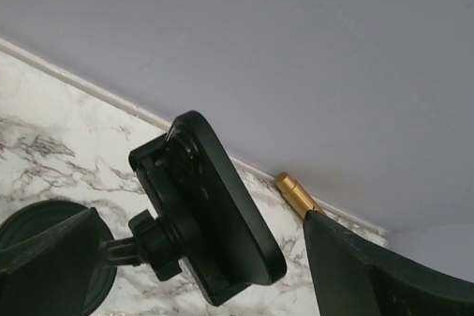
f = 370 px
Q1. Check the distance from my fingertips to the black phone at (207,210).
A1. 0.5 cm

